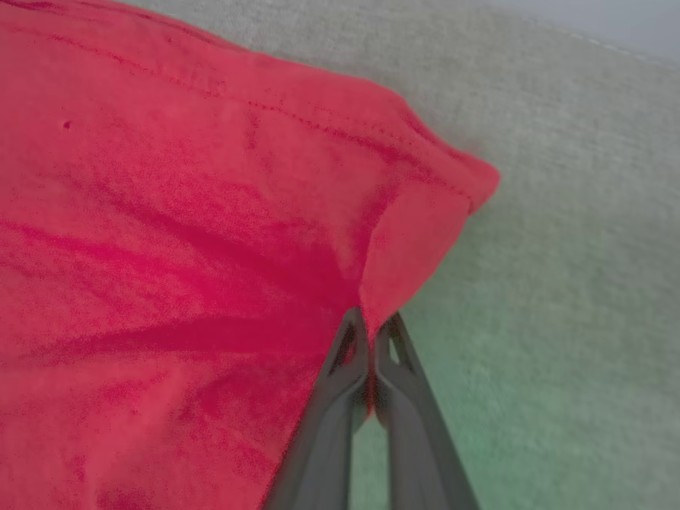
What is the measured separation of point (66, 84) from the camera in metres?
0.19

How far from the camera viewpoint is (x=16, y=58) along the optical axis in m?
0.20

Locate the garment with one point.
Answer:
(104, 243)

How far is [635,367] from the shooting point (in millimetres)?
145

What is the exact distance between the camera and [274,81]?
0.586 feet

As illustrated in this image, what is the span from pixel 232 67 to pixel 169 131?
4.4 cm

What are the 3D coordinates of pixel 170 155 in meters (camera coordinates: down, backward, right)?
(-0.048, -0.183, -0.081)

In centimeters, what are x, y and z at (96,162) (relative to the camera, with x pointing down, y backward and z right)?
(-4.5, -18.6, -11.8)

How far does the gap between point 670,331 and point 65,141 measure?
0.950 feet

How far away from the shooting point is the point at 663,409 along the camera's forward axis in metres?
0.14

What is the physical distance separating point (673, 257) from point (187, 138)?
0.22m

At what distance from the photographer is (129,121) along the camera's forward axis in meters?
0.19

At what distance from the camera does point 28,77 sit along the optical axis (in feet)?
0.64

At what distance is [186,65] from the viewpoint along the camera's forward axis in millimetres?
185
